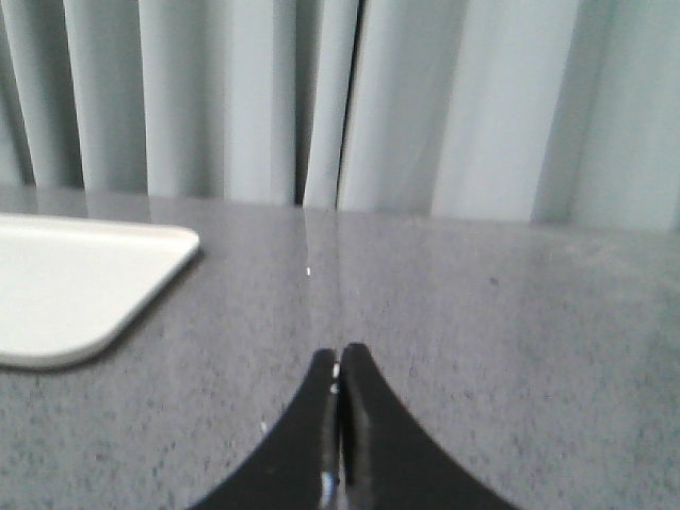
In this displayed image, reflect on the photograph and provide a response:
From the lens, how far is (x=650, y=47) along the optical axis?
22.50 inches

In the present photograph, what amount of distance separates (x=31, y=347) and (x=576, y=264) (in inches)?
17.97

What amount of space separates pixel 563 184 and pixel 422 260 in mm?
257

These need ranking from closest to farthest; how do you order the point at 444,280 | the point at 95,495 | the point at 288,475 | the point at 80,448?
the point at 288,475, the point at 95,495, the point at 80,448, the point at 444,280

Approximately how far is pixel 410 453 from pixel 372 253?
437 millimetres

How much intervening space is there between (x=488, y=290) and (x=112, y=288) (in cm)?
30.1

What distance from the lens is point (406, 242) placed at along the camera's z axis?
54.4 centimetres

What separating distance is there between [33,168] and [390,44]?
1.532ft

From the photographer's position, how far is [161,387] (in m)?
0.295

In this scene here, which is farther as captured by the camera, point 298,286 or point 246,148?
point 246,148

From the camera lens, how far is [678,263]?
0.526 metres

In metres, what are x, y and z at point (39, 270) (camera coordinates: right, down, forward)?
(-0.244, 0.013, 0.429)

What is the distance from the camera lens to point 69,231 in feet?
1.665

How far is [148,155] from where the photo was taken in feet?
2.103

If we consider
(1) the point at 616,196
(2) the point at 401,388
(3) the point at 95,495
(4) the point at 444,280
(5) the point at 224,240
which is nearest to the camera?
(3) the point at 95,495

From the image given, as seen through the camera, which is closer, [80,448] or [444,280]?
[80,448]

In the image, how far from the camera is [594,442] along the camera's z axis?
270 mm

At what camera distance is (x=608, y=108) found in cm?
60.6

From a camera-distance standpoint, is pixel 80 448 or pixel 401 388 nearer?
pixel 80 448

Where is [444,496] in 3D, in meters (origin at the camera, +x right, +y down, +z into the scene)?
(0.012, 0.028, 0.063)

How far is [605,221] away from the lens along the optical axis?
25.52 inches

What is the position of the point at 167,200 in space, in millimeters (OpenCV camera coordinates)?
(-212, -67, 645)

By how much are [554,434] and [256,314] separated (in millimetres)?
207
